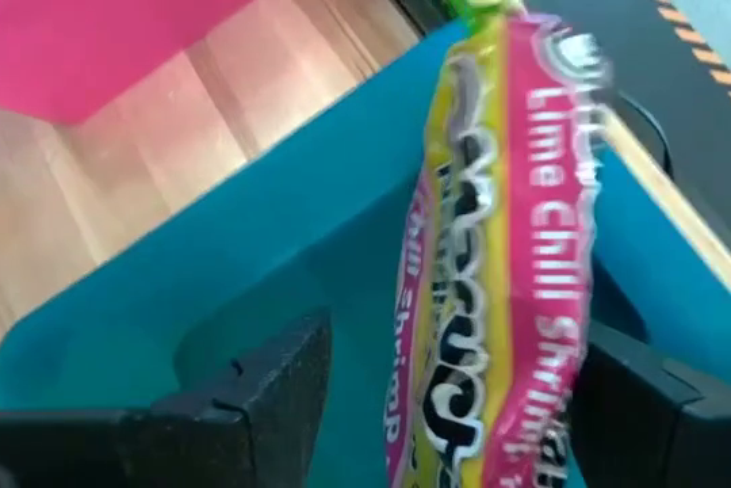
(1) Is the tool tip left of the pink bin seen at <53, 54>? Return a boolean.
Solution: False
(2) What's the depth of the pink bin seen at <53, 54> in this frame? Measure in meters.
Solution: Approx. 0.178 meters
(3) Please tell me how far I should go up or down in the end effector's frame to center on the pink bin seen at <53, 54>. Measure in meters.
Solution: 0.066 meters up
